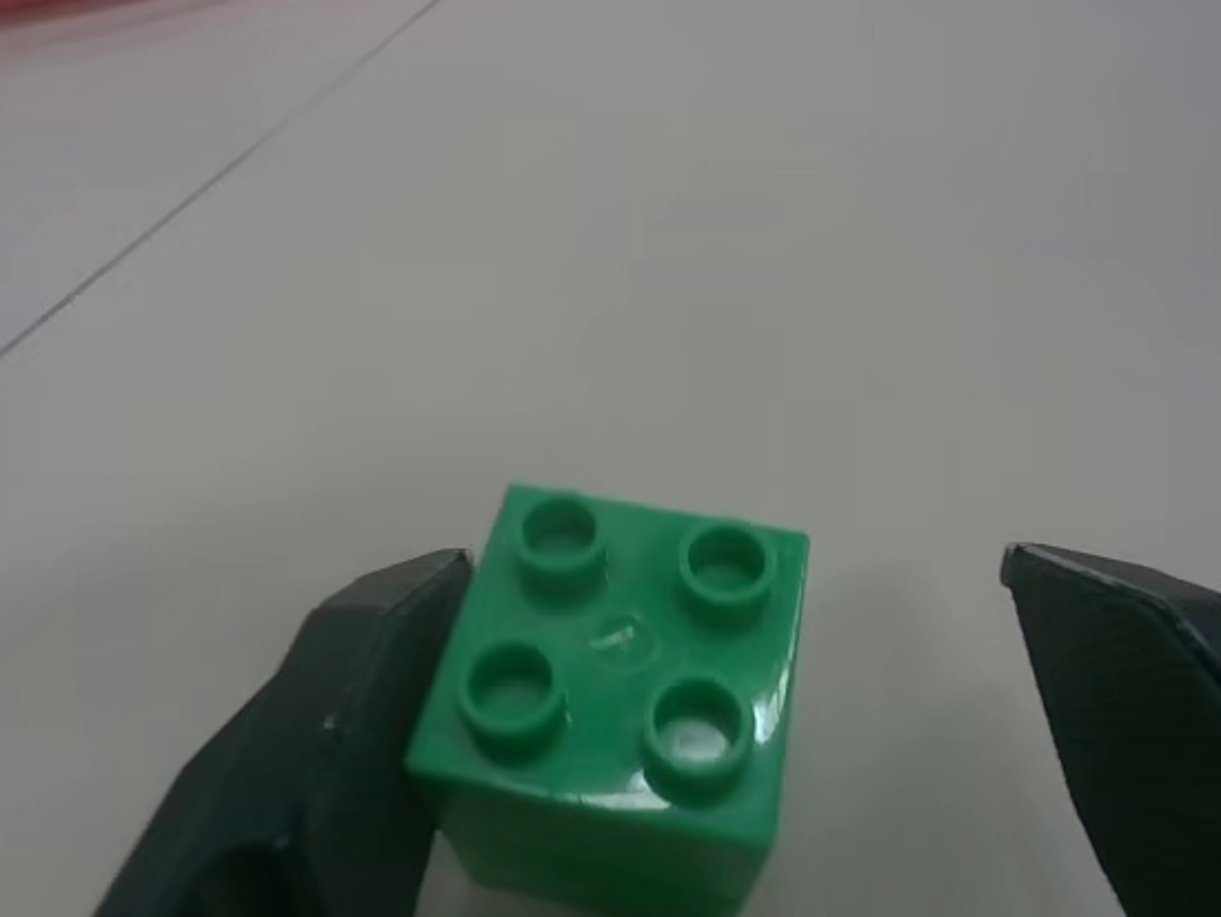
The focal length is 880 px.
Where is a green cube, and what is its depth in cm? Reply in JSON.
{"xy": [624, 696], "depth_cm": 7.7}
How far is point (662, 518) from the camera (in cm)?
8.8
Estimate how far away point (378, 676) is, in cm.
6.7
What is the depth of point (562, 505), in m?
0.088
